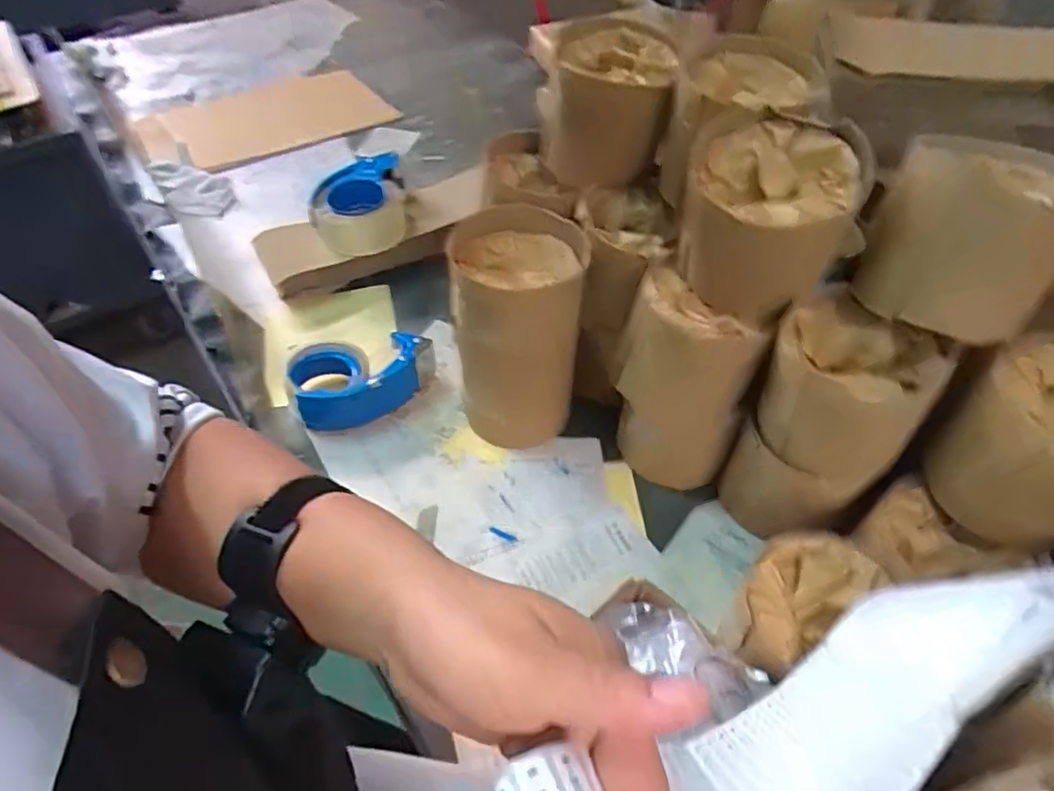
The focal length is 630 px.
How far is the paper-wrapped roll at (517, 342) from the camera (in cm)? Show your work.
Edges: (517, 204), (517, 449)
Real size ≈ 24.7 cm
Size in the image = 449 − 204 = 245 px
Depth = focal length × real size / size in the image = 630 × 24.7 / 245 = 63.5 cm
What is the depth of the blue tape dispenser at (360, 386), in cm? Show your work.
Edges: (290, 393), (434, 369)
Real size ≈ 16.1 cm
Size in the image = √((434 − 290)² + (393 − 369)²) = 146 px
Depth = focal length × real size / size in the image = 630 × 16.1 / 146 = 69.5 cm
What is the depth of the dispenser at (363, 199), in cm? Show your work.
Edges: (359, 158), (359, 257)
Real size ≈ 13.5 cm
Size in the image = 257 − 158 = 99 px
Depth = focal length × real size / size in the image = 630 × 13.5 / 99 = 85.9 cm
